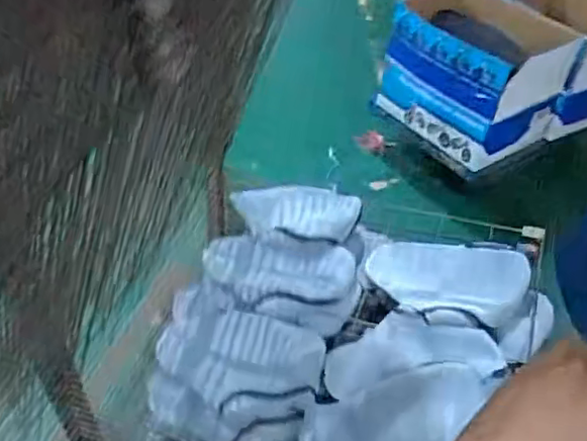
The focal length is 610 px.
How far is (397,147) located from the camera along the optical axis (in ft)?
7.043

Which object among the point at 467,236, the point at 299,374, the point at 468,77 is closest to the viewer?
the point at 299,374

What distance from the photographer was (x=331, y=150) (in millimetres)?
2154

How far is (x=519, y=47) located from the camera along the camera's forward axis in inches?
80.67

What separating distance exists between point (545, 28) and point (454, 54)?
1.592ft

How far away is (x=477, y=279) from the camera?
1060 mm

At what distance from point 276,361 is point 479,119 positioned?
1.033 meters

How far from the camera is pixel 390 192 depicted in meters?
2.015

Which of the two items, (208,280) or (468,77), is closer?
(208,280)

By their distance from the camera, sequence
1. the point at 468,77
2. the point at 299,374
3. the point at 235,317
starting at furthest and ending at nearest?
the point at 468,77, the point at 235,317, the point at 299,374

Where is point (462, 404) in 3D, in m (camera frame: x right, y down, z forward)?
(0.253, 0.275, 0.900)

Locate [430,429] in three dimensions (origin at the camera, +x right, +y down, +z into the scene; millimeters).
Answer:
(204, 310, 890)

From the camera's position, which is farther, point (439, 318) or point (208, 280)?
point (208, 280)

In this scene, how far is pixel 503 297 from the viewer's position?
3.371 feet

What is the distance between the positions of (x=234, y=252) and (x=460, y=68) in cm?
93.8

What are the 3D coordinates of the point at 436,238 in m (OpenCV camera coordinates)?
(0.280, 0.036, 1.195)

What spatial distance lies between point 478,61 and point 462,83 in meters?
0.073

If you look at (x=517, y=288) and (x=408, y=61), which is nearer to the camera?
(x=517, y=288)

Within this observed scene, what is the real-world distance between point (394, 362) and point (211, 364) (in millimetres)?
306

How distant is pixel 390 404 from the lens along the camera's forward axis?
0.898 metres

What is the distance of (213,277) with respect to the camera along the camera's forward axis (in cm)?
115.2

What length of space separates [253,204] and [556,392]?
86.9cm

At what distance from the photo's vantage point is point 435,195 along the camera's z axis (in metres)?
2.036
